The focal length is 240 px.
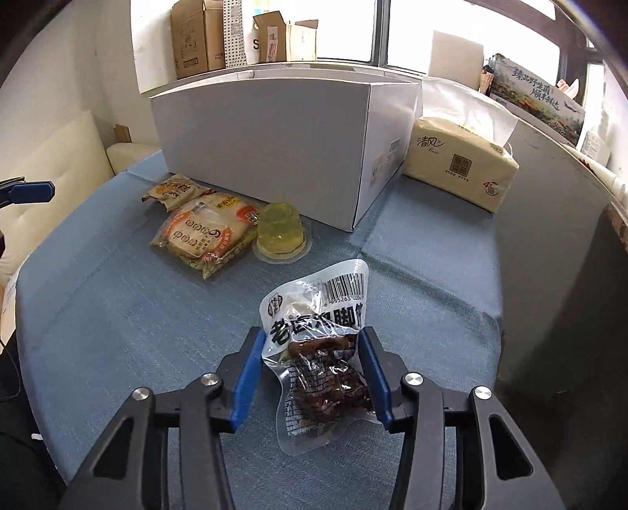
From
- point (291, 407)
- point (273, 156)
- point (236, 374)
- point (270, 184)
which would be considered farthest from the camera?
point (270, 184)

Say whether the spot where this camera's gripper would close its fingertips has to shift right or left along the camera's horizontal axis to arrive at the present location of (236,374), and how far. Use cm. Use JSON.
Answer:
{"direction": "left", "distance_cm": 2.8}

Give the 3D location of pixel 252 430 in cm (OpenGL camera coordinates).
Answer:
(-3.0, -8.3, -10.4)

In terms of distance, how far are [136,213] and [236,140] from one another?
15.4 centimetres

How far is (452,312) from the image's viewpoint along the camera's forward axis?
149 millimetres

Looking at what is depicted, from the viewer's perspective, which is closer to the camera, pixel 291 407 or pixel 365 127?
pixel 291 407

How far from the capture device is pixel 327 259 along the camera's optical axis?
0.589 feet

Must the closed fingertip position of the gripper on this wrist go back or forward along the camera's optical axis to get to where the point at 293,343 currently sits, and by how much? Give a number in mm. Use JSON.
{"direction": "back", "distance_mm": 21}

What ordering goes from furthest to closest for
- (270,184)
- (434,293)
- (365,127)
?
1. (270,184)
2. (434,293)
3. (365,127)

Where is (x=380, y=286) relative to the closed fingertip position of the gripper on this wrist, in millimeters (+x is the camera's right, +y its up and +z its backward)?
(49, 26, -35)

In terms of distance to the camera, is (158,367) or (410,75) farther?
(410,75)

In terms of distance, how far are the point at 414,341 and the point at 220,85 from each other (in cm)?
24.5

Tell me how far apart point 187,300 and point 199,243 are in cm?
4.4

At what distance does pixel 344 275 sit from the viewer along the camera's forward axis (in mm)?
130

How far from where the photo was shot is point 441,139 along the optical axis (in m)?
0.212

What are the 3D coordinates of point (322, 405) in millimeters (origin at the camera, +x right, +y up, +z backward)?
(6, -60, -97)

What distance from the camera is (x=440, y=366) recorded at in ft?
0.410

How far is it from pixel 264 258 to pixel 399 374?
0.131 meters

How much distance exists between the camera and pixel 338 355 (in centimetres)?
10.9

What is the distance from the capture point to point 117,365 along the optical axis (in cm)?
11.9

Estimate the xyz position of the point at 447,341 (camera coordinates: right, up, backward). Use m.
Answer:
(0.091, -0.046, -0.135)

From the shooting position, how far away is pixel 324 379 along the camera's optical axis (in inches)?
4.02

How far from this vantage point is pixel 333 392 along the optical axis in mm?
99

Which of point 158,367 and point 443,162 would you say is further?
point 443,162

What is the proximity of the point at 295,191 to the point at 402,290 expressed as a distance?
0.385 feet

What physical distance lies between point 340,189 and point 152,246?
0.571 feet

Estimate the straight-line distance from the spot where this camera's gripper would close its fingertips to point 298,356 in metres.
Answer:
0.023
